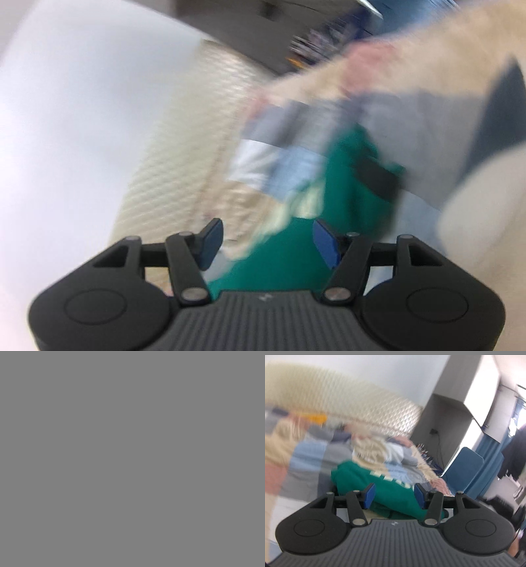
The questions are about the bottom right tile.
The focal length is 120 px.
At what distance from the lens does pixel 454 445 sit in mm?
1455

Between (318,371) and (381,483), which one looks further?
(318,371)

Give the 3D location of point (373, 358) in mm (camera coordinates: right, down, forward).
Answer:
(-218, -974, 873)

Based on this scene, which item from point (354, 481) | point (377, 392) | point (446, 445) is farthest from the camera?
point (446, 445)

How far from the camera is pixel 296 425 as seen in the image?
527mm

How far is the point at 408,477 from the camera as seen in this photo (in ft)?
2.715

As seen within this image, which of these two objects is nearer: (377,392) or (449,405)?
(377,392)

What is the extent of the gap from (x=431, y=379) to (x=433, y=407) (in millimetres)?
393

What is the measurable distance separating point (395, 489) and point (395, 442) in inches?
24.26

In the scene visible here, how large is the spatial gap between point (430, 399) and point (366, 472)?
133.1cm

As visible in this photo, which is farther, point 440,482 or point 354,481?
point 440,482

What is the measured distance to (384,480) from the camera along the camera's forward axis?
44.5 cm

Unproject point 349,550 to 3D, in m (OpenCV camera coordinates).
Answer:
(-0.020, 0.040, 0.039)

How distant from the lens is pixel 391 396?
1.109 metres

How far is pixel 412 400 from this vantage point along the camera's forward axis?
4.394 feet

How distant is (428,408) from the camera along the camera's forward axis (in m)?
1.436

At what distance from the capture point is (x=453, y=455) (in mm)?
1468

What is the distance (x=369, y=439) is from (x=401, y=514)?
0.572 metres

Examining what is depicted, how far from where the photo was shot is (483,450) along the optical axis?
182.3cm

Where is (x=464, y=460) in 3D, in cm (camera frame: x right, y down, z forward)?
(83.3, 1.4, 132.9)

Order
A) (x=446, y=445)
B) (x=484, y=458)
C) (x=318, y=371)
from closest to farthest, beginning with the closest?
(x=318, y=371)
(x=446, y=445)
(x=484, y=458)

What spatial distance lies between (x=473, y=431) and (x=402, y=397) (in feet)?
3.511

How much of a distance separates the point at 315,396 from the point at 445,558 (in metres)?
1.147
